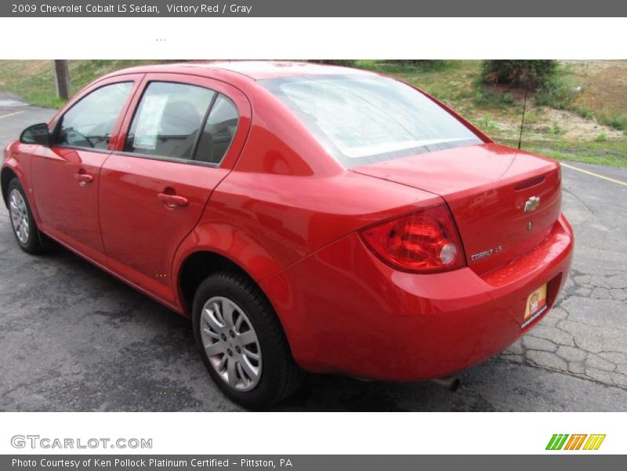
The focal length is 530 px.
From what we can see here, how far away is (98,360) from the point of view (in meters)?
3.03

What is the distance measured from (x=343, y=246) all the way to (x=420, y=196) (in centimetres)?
35

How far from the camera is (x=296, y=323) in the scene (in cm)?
222

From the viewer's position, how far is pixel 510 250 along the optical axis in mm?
2334

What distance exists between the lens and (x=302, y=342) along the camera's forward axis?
223cm

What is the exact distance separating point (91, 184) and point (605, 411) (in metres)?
3.18

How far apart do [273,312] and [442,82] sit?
17.8m

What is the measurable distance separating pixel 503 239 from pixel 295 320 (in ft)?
3.15

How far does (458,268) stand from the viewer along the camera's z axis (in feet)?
6.85

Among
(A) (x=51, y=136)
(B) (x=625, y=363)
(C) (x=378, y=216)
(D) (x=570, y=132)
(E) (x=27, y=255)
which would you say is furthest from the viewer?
(D) (x=570, y=132)

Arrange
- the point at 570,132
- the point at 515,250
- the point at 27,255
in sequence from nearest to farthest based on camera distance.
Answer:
the point at 515,250 < the point at 27,255 < the point at 570,132

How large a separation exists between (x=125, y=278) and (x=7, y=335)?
2.64 feet

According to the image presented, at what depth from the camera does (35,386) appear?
278cm

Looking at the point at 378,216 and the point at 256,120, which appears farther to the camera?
the point at 256,120

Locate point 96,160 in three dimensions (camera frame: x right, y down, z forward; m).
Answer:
(-1.37, -0.47, 3.35)

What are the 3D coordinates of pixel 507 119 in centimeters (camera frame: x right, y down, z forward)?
(566, -338, 1541)

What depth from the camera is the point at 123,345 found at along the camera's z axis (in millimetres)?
3197

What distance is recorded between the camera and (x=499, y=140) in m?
12.8

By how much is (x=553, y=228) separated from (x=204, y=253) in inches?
71.2

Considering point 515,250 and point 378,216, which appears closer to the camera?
point 378,216

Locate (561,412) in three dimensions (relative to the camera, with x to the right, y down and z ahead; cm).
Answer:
(122, 87, 259)

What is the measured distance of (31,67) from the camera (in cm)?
2688

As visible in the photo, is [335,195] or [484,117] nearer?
[335,195]
